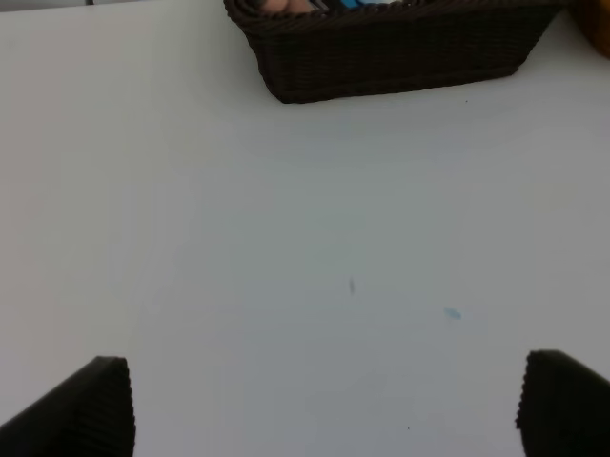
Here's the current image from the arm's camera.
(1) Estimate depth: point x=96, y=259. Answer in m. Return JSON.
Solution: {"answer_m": 0.400}
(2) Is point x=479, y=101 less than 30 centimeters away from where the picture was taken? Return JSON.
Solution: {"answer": false}
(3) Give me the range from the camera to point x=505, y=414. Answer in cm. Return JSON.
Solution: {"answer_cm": 33.7}
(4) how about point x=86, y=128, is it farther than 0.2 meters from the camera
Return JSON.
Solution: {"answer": true}
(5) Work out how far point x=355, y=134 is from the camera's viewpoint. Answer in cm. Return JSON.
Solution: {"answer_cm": 46.7}
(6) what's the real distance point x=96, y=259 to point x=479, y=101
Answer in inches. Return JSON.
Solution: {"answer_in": 13.0}
